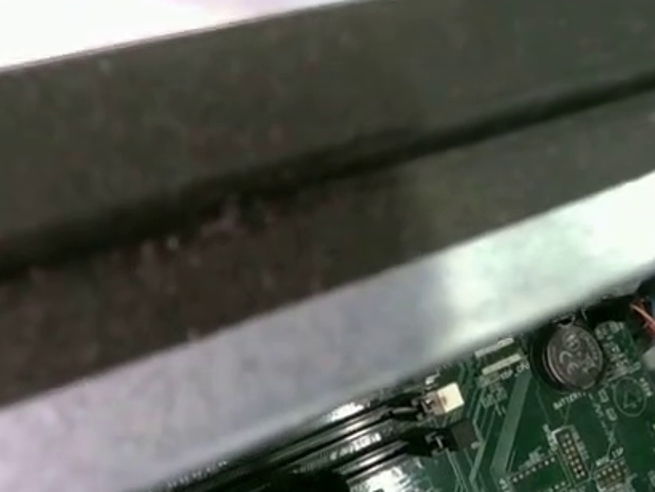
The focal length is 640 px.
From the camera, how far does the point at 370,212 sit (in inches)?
1.22

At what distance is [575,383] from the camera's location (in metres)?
0.204

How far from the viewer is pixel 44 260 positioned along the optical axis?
25 millimetres

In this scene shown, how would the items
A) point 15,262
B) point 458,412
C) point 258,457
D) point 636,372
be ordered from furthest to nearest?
1. point 636,372
2. point 458,412
3. point 258,457
4. point 15,262

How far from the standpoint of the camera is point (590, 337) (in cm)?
21.0

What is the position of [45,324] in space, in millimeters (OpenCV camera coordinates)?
(-11, 3, 25)

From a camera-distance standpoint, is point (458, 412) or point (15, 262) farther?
point (458, 412)

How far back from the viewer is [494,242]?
33mm

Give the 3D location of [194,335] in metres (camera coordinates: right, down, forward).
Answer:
(-0.006, 0.004, 0.027)

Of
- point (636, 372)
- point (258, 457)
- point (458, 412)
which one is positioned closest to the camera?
point (258, 457)

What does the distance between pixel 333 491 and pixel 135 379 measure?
125 millimetres

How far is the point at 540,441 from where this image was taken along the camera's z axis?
20.2cm

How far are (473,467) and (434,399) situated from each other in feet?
0.104

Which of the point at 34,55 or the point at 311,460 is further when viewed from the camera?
the point at 34,55

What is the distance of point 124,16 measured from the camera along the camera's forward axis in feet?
0.692

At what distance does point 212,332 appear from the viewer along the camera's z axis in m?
0.027

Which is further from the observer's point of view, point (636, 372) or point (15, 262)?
point (636, 372)

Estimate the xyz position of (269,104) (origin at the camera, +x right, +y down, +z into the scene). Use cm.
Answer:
(-0.3, -0.6, 2.9)

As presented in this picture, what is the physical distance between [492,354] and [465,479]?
1.53 inches

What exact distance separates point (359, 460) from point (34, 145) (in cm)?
16.9

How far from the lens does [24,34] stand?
19.8 cm
